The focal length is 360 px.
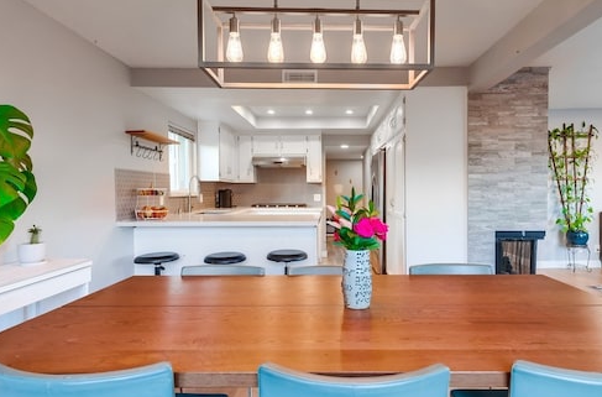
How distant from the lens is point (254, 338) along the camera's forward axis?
44.6 inches

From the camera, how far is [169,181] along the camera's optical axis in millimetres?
4726

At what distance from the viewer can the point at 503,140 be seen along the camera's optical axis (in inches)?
144

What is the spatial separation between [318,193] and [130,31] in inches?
182

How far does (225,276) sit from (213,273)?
17 cm

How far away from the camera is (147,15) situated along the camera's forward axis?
2689mm

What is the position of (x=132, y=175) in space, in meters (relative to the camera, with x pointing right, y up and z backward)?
(-1.69, 0.24, -3.84)

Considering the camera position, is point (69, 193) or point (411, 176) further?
point (411, 176)

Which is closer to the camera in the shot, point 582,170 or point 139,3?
point 139,3

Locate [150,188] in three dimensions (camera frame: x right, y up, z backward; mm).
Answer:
(-1639, 107, -4133)

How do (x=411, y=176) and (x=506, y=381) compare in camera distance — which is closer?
(x=506, y=381)

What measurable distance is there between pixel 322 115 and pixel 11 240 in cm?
417

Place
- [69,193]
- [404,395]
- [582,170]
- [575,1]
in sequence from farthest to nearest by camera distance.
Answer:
1. [582,170]
2. [69,193]
3. [575,1]
4. [404,395]

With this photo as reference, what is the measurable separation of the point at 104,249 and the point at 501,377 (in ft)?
10.9

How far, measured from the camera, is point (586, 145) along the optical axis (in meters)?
5.23

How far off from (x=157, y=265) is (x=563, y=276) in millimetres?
5088

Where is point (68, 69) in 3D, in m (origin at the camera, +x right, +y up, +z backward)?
(-1.78, 0.99, -2.96)

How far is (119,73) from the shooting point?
3634 millimetres

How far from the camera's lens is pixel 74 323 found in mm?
1342

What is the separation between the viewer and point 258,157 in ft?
21.0

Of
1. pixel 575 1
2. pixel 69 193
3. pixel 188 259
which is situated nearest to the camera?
pixel 575 1

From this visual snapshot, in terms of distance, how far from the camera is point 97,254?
3245 mm

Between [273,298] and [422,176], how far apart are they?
2687 millimetres
